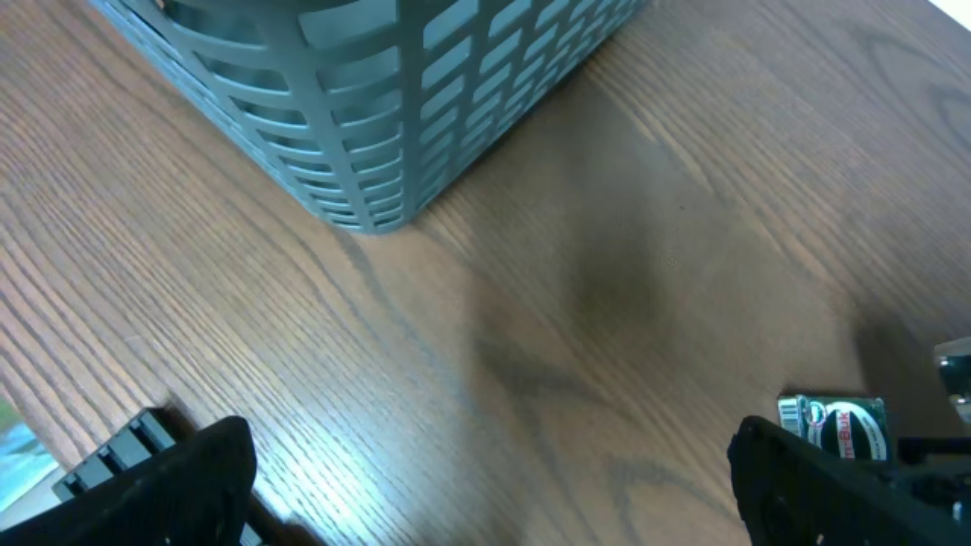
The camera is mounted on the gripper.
- gripper translation to the basket at (361, 91) (centimeters; use signs: + is right and up and forward): [-4, +6, +10]
- forward distance from fingertips along the gripper's pointing direction to the teal packet at (841, 423) (centimeters): 18
- L/R of the teal packet at (841, 423) w.r.t. gripper: right
